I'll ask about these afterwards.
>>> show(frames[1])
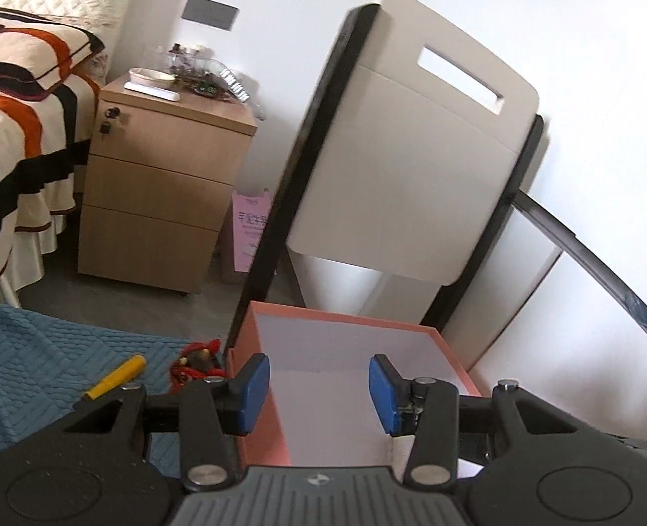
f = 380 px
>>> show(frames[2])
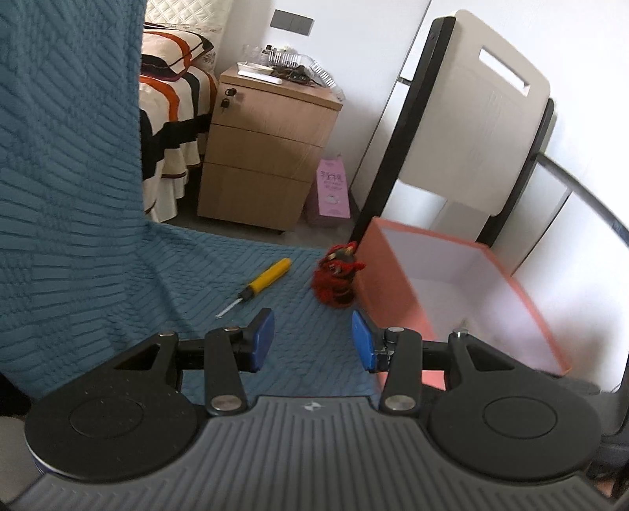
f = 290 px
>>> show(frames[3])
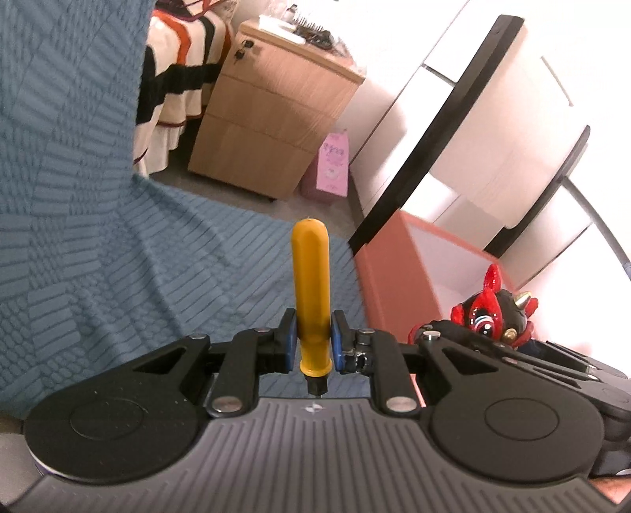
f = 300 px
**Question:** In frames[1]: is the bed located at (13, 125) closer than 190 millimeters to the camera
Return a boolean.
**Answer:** false

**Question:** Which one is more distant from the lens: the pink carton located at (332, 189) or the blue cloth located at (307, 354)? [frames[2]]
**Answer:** The pink carton, by depth.

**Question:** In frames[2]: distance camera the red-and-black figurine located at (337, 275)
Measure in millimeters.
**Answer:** 426 millimeters or so.

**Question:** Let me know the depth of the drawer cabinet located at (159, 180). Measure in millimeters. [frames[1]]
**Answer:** Roughly 903 millimeters from the viewpoint.

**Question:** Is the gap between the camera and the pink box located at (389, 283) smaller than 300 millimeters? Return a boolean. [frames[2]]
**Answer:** false

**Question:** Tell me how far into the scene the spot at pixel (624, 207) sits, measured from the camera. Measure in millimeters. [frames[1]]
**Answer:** Looks like 380 millimeters.

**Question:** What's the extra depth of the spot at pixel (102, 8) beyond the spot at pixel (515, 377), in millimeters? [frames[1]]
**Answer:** Just about 315 millimeters.

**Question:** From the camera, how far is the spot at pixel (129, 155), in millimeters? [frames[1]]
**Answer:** The spot at pixel (129, 155) sits about 837 millimeters away.

